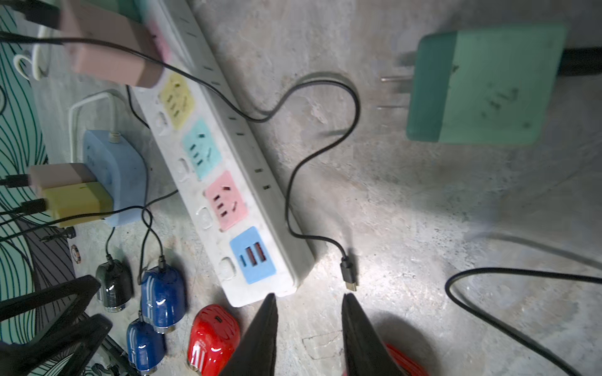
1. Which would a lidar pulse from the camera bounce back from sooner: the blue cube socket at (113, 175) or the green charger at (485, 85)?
the green charger
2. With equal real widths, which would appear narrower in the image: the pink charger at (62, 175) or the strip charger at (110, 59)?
the pink charger
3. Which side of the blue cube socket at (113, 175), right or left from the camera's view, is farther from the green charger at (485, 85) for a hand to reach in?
left
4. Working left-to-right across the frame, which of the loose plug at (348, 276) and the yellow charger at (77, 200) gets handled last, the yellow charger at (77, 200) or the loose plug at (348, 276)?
the loose plug
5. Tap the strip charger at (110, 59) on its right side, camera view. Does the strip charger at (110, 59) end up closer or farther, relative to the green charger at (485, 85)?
farther
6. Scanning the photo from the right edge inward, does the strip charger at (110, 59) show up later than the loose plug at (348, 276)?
yes
